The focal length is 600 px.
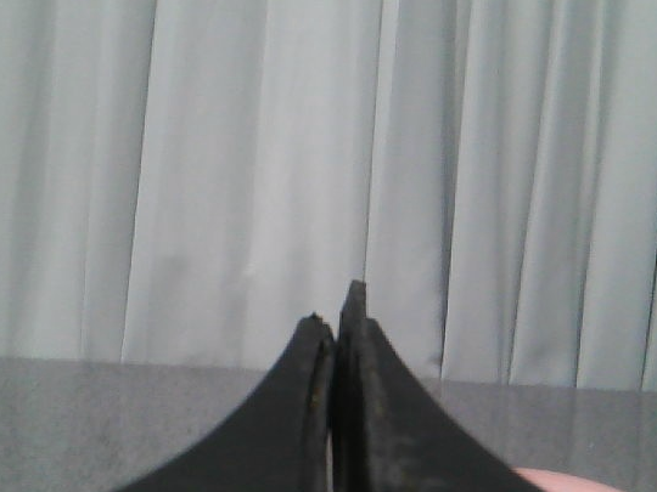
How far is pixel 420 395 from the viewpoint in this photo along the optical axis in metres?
0.085

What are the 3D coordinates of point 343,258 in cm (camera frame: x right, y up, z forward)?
(2.1, -1.6, 80.1)

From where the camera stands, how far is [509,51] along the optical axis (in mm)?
773

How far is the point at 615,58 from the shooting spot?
780mm

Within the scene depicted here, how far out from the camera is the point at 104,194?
786 mm

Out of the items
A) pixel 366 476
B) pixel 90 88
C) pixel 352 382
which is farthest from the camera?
pixel 90 88

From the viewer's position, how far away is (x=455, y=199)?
2.599 feet

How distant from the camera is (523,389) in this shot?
2.620 feet

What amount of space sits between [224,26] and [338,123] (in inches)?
7.58

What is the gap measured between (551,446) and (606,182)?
1.235ft

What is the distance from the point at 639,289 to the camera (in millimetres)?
816

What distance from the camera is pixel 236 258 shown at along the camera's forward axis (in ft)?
2.635

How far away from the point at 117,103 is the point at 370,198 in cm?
34.7

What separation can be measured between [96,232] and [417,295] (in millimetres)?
433

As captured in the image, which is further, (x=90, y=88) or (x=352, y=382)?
(x=90, y=88)

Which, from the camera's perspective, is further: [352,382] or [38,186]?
[38,186]

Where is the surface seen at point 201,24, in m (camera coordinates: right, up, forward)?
(-0.163, 0.285, 0.767)

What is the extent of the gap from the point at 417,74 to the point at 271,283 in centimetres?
33.8

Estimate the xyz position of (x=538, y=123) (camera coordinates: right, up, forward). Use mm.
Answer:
(281, 165, 790)

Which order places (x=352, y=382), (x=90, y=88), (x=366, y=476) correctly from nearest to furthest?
(x=366, y=476)
(x=352, y=382)
(x=90, y=88)

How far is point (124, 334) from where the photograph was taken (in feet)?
2.658

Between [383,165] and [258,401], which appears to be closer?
[258,401]

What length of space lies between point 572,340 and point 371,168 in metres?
0.372
